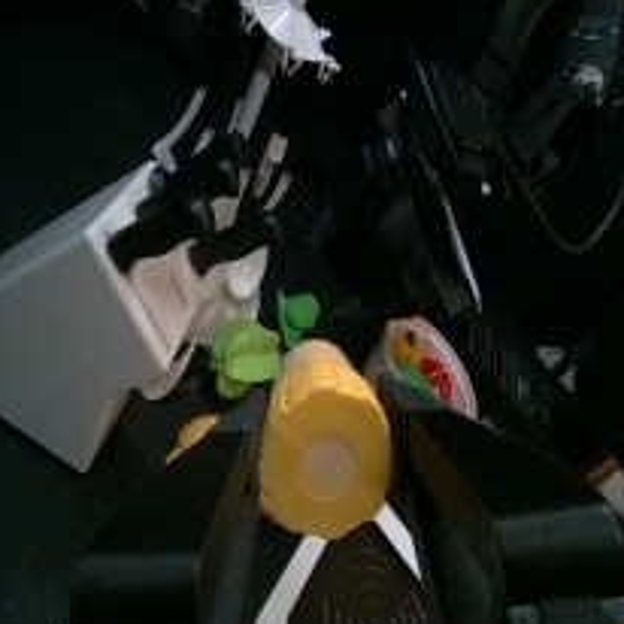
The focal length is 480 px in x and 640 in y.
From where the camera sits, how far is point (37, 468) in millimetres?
282

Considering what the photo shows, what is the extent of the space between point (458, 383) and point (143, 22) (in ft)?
1.634

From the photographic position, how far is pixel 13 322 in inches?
9.65

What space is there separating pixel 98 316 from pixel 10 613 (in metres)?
0.126

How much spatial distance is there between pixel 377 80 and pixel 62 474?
1.853 ft

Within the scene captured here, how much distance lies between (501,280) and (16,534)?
0.675m

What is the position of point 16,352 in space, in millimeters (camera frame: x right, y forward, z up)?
(-159, 255, -17)

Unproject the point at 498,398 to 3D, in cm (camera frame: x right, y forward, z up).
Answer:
(24.6, 62.2, -8.6)

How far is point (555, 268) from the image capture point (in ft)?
2.309

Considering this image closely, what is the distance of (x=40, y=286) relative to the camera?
231 mm

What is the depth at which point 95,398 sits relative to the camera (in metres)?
0.260

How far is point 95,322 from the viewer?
0.774 ft

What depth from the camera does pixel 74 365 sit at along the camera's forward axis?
0.824ft

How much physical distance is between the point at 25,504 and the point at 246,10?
261 mm

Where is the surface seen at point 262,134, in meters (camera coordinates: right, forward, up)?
(-0.036, 0.348, 0.096)

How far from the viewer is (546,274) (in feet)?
2.332

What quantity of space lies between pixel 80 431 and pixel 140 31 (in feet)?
1.499

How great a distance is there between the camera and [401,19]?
0.642 m
